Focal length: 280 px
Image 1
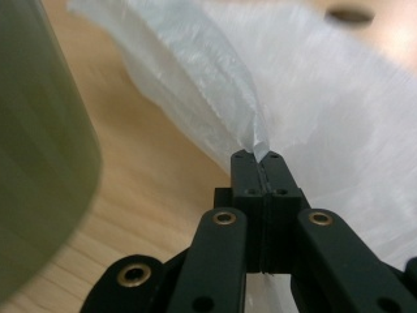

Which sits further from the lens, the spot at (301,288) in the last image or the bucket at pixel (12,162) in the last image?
The bucket at pixel (12,162) in the last image

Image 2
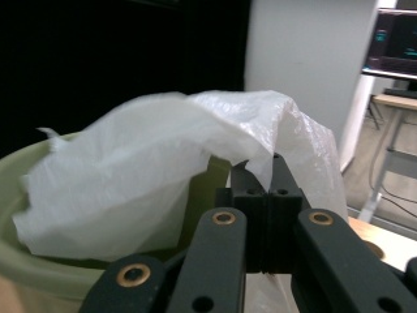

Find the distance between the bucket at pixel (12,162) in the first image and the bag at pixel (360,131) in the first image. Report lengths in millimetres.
187 mm

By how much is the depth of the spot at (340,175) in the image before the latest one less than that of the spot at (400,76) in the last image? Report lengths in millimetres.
1331 mm

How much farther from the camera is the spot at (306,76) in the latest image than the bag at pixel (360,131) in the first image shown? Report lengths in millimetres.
1514 mm

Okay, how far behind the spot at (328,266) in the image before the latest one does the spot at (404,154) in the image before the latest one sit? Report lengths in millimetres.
111 mm

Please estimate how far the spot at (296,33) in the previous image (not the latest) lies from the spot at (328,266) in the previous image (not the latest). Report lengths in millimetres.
267 mm

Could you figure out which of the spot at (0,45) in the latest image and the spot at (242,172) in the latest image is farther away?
The spot at (0,45) in the latest image

